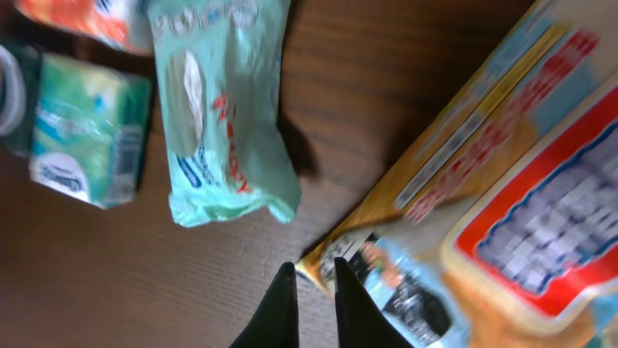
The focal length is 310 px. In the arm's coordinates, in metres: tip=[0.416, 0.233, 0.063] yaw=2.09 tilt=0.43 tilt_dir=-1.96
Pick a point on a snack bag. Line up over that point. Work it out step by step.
Snack bag: at (217, 37)
Spot straight below the gripper: (342, 230)
Offset right in the image ≈ -0.049 m
Offset up in the image ≈ 0.088 m
Image right, in the arm's axes = (cos(yaw), sin(yaw)) = (cos(2.09), sin(2.09)) = (-0.496, 0.868)
Image up, in the arm's axes = (-sin(yaw), cos(yaw)) = (-0.868, -0.496)
Move = offset right · image right + offset up · image up = -0.049 · (-0.496, 0.868) + 0.088 · (-0.868, -0.496) = (-0.052, -0.086) m
Goal = tip + move = (0.416, 0.233) + (-0.052, -0.086) = (0.364, 0.147) m
Length of the move = √((-0.052)² + (-0.086)²) = 0.100 m
Lined up before the move (within 0.02 m)? 0.100 ≥ 0.02, so no
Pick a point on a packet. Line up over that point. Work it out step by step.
Packet: at (91, 121)
Spot straight below the gripper: (342, 230)
Offset right in the image ≈ -0.130 m
Offset up in the image ≈ 0.055 m
Image right, in the arm's axes = (cos(yaw), sin(yaw)) = (cos(2.09), sin(2.09)) = (-0.496, 0.868)
Image up, in the arm's axes = (-sin(yaw), cos(yaw)) = (-0.868, -0.496)
Move = offset right · image right + offset up · image up = -0.130 · (-0.496, 0.868) + 0.055 · (-0.868, -0.496) = (0.017, -0.140) m
Goal = tip + move = (0.416, 0.233) + (0.017, -0.140) = (0.433, 0.093) m
Length of the move = √(0.017² + (-0.140)²) = 0.141 m
Lined up before the move (within 0.02 m)? 0.141 ≥ 0.02, so no
